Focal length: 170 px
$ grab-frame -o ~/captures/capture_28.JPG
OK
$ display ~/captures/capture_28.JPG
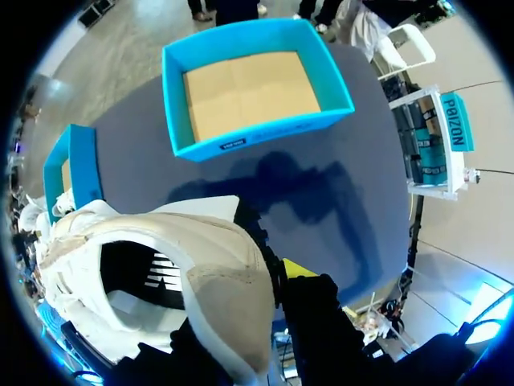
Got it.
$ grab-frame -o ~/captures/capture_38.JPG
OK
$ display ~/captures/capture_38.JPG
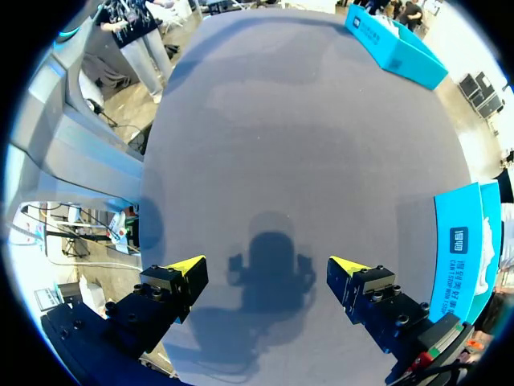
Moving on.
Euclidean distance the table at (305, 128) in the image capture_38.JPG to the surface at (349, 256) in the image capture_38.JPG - 23.5 centimetres.
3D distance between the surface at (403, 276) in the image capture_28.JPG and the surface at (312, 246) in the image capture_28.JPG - 212.1 centimetres.
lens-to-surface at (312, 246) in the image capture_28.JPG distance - 46.8 centimetres.
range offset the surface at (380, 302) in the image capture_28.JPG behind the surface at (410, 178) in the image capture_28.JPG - 41.2 centimetres.
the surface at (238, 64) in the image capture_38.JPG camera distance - 32.6 centimetres.
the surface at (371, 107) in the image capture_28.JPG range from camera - 43.5 centimetres.
